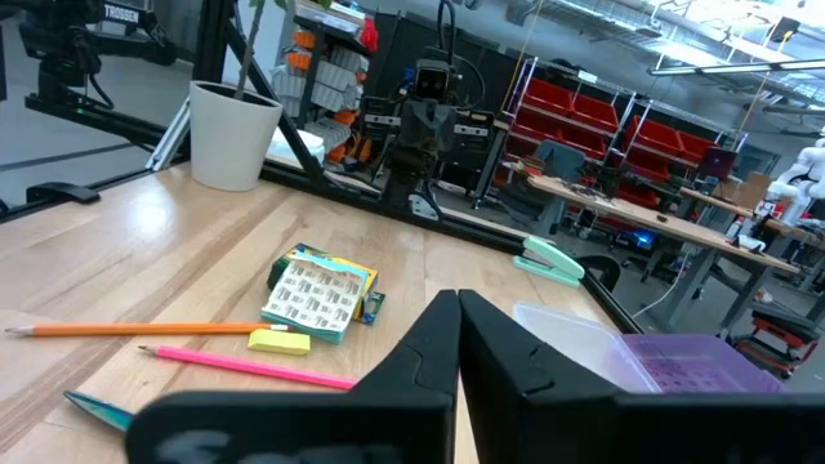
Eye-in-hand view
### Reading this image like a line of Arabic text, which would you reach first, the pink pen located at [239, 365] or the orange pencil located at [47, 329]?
the pink pen

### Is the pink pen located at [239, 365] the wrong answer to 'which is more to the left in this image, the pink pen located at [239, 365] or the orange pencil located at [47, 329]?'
yes

